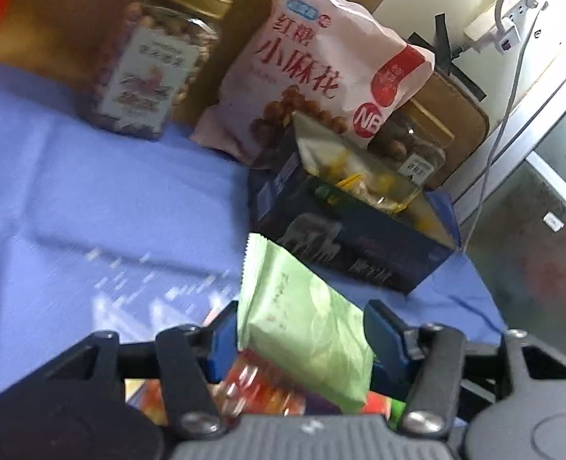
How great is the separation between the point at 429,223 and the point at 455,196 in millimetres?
344

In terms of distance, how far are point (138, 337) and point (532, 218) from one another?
2.205 ft

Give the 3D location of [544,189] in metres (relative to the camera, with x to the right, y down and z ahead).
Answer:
(0.481, -0.073, 0.574)

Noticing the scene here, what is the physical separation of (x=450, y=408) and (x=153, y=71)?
1.048 ft

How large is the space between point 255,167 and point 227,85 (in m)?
0.095

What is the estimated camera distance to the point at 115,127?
0.313 m

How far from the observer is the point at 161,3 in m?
0.259

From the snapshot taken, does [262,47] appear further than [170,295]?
Yes

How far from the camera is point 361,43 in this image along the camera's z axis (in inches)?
14.87

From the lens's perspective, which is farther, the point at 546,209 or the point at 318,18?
the point at 546,209

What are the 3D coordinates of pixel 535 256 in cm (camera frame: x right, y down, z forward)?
(45.4, 5.2, 57.3)

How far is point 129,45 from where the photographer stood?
26.6 centimetres

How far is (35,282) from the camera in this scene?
167mm

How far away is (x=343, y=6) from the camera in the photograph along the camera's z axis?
0.351 meters

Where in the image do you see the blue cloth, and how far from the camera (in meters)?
(24, 202), 0.194 meters

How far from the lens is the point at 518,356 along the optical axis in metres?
0.071

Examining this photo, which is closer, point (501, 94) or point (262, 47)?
point (262, 47)

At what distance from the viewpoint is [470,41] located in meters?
0.454
